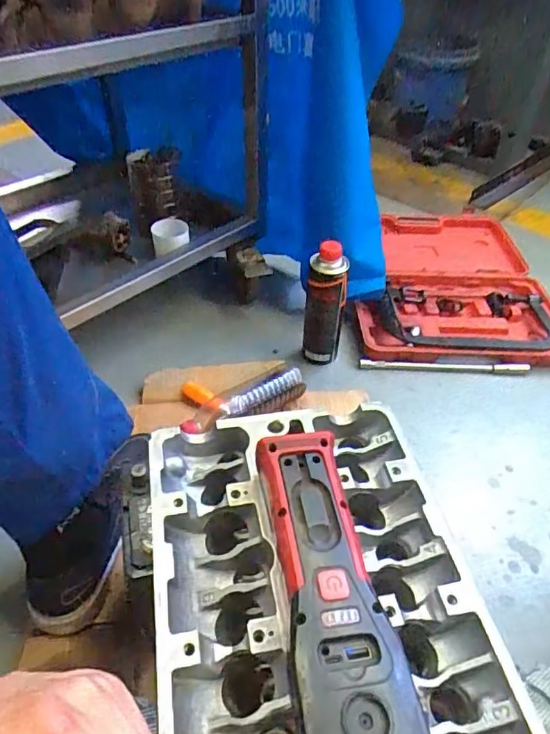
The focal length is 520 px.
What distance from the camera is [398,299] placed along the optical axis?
3.492ft

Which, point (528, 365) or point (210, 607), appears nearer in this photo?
point (210, 607)

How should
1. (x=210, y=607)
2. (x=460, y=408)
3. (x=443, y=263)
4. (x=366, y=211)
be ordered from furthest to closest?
(x=443, y=263)
(x=366, y=211)
(x=460, y=408)
(x=210, y=607)

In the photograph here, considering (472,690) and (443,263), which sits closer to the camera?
(472,690)

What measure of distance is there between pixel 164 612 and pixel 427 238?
1200 millimetres

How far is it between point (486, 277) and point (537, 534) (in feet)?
2.044

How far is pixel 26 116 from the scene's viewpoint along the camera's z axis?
2.854ft

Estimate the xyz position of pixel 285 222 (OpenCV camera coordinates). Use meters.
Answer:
(0.023, -0.311, 1.125)

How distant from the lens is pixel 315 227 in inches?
44.55

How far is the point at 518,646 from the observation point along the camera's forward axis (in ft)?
2.051

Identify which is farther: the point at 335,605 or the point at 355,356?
the point at 355,356

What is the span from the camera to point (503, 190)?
1.669 meters

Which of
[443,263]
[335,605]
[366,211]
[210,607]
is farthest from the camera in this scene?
[443,263]

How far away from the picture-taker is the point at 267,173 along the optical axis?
1.019 metres

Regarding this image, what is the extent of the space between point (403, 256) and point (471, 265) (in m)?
0.173

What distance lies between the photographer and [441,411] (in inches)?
35.02

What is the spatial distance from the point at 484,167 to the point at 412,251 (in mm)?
658

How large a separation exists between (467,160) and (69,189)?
1.280 m

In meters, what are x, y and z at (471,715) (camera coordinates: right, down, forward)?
(0.108, 0.192, 0.287)

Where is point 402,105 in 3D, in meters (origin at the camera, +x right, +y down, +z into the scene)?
(0.517, -1.062, 2.119)

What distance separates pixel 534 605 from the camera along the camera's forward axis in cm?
65.7

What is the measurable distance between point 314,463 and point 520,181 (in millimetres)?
1712

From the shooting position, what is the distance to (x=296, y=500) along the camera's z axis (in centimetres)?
32.2
